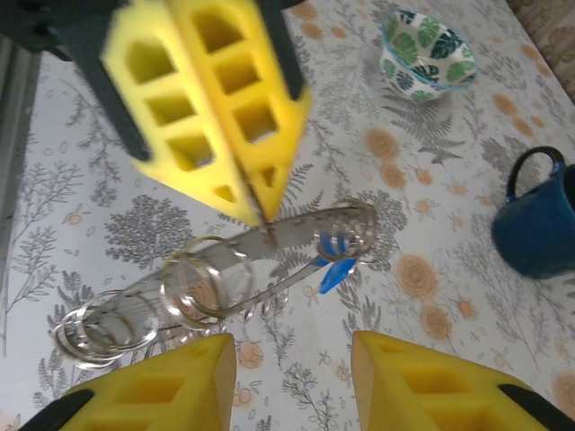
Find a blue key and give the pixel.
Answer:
(336, 275)

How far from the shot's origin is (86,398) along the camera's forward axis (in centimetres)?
6.1

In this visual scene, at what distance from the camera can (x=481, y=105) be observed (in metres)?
0.47

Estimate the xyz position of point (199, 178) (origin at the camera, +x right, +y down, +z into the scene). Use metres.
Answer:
(-0.025, -0.010, 0.094)

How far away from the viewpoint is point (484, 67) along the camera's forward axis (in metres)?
0.51

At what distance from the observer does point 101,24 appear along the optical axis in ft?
0.26

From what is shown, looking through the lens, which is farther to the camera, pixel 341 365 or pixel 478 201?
pixel 478 201

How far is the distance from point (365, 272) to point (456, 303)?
3.59 inches

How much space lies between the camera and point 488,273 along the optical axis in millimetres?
338

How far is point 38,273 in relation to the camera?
8.99 inches

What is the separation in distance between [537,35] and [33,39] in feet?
2.51

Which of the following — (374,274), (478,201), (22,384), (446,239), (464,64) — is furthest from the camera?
(464,64)

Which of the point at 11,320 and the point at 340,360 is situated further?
the point at 340,360

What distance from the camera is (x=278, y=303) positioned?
10.47 inches

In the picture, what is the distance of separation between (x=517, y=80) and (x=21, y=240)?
0.64 metres

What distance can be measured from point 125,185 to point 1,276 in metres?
0.10

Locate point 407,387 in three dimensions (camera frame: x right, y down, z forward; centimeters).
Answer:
(2.1, 3.1, 6.3)

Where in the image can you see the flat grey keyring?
(302, 232)

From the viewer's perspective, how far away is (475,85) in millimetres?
483
